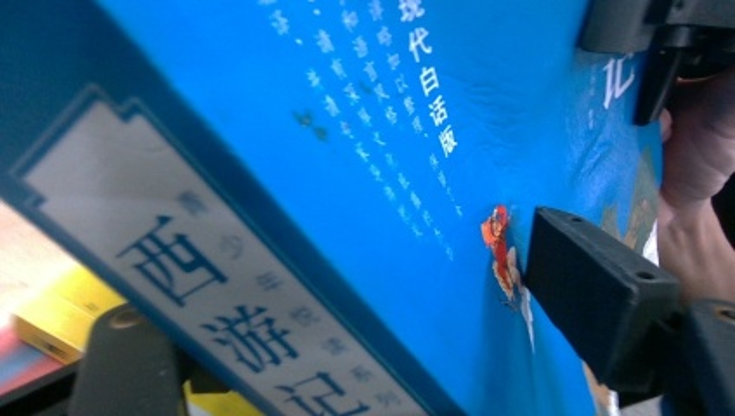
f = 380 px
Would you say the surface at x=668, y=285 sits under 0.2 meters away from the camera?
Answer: Yes.
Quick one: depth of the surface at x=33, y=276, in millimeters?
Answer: 178 millimeters.
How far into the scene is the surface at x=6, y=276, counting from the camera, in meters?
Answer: 0.173 meters.
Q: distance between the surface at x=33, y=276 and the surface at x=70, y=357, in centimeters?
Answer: 9.5 centimeters.
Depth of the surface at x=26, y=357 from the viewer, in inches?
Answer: 4.5 inches.
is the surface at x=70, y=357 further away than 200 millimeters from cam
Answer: No.
